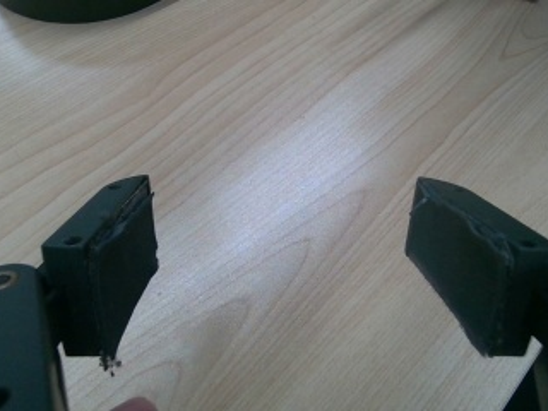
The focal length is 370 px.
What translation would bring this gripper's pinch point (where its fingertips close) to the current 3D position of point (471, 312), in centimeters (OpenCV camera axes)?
(4.4, 2.9, -2.3)

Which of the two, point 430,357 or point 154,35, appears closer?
point 430,357

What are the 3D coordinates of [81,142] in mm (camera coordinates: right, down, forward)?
(-101, -33, 190)

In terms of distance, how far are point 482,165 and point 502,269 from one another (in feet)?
0.478

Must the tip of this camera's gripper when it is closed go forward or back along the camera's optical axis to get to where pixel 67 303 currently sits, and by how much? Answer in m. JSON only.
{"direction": "back", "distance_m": 0.035}

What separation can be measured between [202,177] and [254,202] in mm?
29

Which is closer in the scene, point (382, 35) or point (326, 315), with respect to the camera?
point (326, 315)

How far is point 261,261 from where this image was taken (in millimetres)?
168

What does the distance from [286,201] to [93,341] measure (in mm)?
120

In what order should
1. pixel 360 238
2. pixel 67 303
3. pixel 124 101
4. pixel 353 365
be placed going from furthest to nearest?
pixel 124 101, pixel 360 238, pixel 353 365, pixel 67 303

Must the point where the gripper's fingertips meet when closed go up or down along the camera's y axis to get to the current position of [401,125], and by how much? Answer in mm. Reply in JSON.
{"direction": "up", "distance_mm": 40}

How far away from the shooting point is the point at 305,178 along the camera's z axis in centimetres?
18.9

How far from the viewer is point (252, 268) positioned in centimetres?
16.7

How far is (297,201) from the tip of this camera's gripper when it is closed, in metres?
0.076

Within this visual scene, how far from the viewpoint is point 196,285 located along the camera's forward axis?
0.530ft

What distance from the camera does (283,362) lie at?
5.92 inches

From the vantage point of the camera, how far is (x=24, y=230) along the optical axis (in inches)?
6.57

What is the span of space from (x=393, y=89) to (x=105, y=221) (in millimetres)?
190

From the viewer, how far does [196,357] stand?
0.488ft

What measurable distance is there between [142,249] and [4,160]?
0.136m

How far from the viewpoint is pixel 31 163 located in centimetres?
18.3

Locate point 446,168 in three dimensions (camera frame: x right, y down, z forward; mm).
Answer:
(90, -19, 198)

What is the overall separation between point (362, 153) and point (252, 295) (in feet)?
0.310

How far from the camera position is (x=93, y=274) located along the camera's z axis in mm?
73

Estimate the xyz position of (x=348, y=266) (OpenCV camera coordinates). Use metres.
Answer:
(0.034, 0.028, 0.170)

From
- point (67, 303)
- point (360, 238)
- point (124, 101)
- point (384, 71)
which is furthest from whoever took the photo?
point (384, 71)

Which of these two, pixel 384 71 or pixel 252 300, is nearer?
pixel 252 300
